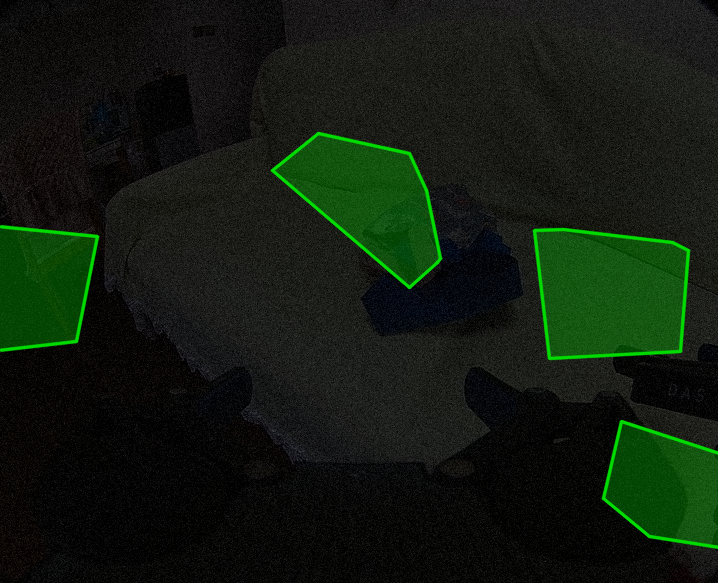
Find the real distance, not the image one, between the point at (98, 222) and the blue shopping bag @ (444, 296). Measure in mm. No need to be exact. 1397 mm
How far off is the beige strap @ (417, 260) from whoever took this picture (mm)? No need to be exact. Estimated at 358 mm.
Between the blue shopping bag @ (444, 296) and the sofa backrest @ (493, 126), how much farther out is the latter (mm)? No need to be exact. The sofa backrest @ (493, 126) is farther by 232 mm.
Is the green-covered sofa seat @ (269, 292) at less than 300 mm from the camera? No.
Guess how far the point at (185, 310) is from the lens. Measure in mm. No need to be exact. About 577 mm from the camera.
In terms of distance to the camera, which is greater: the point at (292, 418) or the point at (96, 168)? The point at (96, 168), it's more distant.
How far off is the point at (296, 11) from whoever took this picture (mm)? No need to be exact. The camera is 1070 mm from the point at (296, 11).
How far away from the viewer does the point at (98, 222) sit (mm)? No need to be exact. Depth: 1061 mm.
